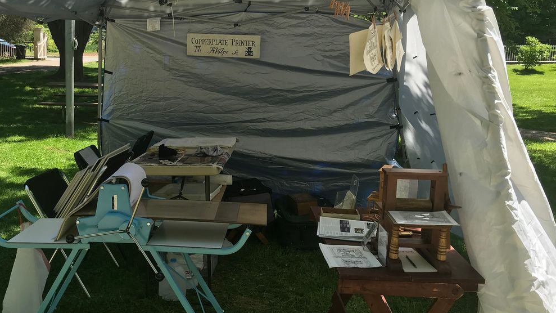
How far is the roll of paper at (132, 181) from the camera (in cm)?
233.8
